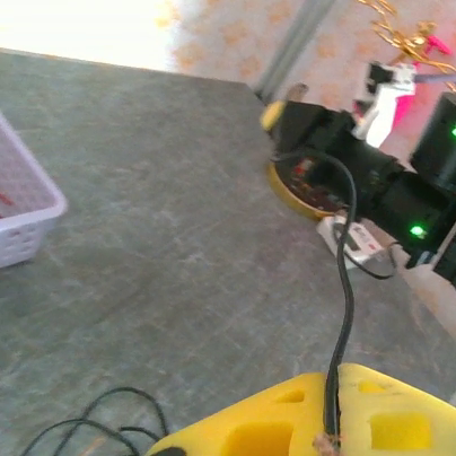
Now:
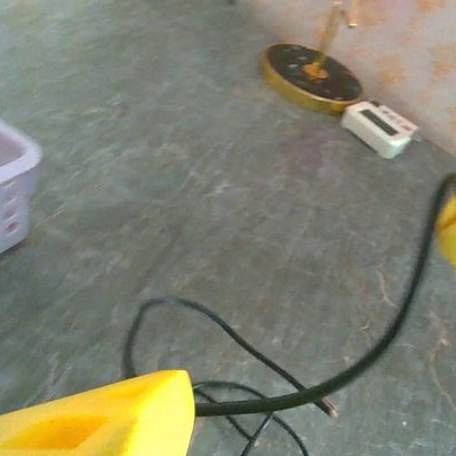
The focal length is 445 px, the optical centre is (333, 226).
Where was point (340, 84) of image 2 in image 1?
[325, 196]
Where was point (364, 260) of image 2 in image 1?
[288, 348]
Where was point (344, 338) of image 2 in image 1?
hidden
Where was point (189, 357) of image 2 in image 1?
[116, 384]
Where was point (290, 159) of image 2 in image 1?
[260, 248]
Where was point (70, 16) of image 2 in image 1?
[131, 89]
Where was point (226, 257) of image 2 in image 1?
[176, 315]
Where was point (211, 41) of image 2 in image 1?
[235, 133]
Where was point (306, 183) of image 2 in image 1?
[265, 271]
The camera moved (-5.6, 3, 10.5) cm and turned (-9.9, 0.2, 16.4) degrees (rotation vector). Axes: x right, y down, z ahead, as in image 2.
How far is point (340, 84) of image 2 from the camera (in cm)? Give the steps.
Same point in image 1: (325, 196)
Lens distortion: small
Without the rotation = (325, 196) rotated by (9.9, -0.2, -16.4) degrees = (304, 122)
Parallax in y = 122 − 84 = 38 px
Pixels from centre = 122 − 226 = -104 px
Depth = (focal length × move down − pixels from centre × move ahead) / parallax = (445 × 3 − (-104) × 10.5) / 38 = (1335 − (-1092)) / 38 = 2427 / 38 = 63.9 cm
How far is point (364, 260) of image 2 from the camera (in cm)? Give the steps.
Same point in image 1: (288, 348)
Lens distortion: small
Without the rotation = (288, 348) rotated by (9.9, -0.2, -16.4) degrees = (312, 277)
Parallax in x = 312 − 364 = -52 px
Pixels from centre = 312 − 333 = -21 px
Depth = (focal length × move right − pixels from centre × move ahead) / parallax = (445 × (-5.6) − (-21) × 10.5) / (-52) = (-2492 − (-220.5)) / (-52) = -2271.5 / (-52) = 43.7 cm
